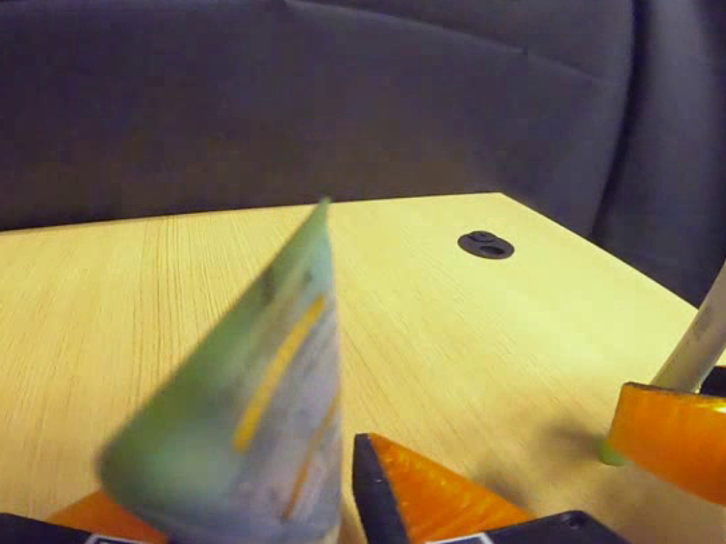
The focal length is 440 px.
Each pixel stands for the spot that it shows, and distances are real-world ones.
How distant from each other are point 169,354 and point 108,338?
45 mm

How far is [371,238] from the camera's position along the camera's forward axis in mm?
385

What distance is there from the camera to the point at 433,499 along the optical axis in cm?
9.9

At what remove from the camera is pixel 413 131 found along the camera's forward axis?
0.425 meters

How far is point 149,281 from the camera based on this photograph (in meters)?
0.293

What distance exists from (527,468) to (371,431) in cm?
8.2

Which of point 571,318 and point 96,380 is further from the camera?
point 571,318

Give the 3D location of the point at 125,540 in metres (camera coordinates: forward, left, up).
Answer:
(0.063, 0.046, -0.067)

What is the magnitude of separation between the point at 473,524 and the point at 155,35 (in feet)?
1.234

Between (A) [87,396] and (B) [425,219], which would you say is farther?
(B) [425,219]

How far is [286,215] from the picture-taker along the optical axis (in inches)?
16.32

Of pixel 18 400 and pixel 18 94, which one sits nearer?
pixel 18 400

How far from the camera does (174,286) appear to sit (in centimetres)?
29.2

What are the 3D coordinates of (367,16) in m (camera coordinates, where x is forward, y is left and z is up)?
(0.318, -0.014, 0.255)

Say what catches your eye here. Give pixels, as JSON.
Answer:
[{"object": "white tube", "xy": [715, 325]}]

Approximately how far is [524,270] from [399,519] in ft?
0.998

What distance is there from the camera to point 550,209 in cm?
59.0

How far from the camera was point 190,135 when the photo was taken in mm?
335
